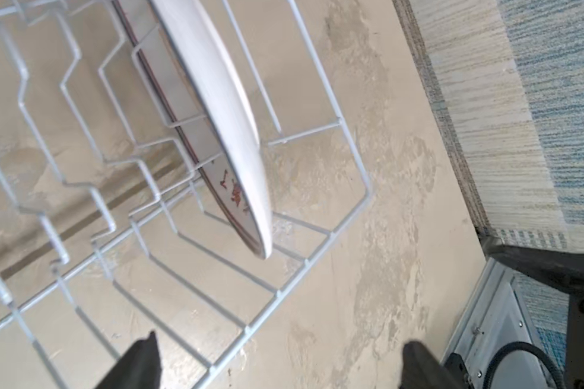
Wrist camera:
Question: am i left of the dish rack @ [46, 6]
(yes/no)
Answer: No.

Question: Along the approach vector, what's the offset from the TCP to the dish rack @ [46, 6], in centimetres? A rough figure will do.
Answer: 21 centimetres.

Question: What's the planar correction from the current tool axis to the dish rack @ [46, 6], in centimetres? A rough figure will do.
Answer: Left 16 centimetres and up 4 centimetres.

